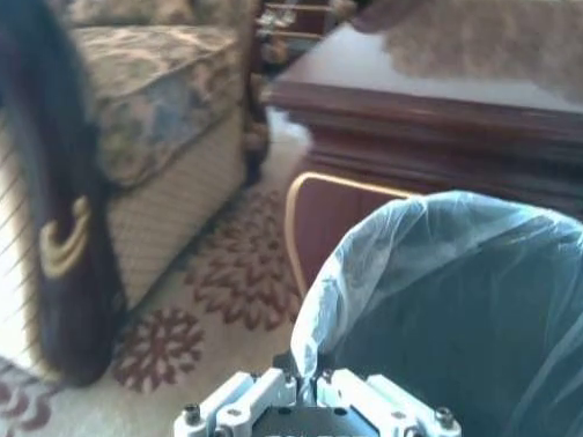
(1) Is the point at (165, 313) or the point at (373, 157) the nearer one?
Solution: the point at (373, 157)
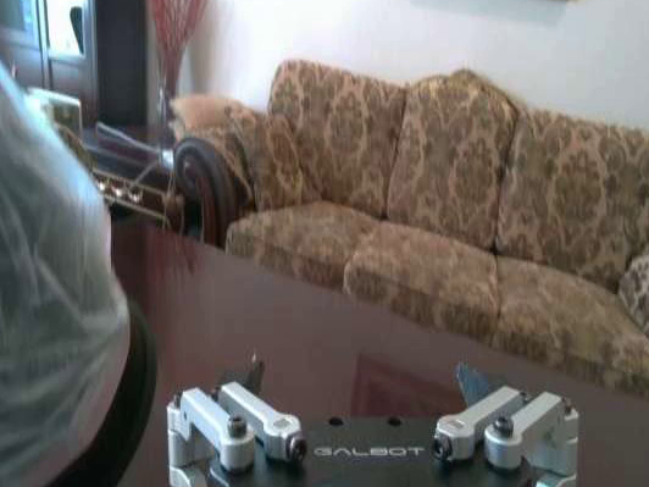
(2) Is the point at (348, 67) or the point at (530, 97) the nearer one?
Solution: the point at (530, 97)
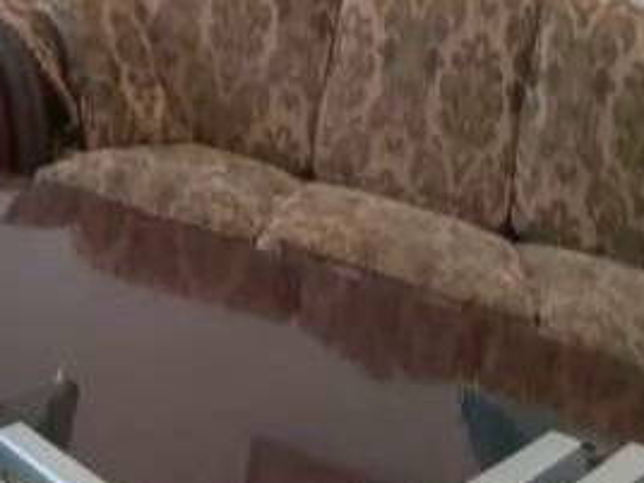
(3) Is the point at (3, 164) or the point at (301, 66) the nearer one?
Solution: the point at (3, 164)
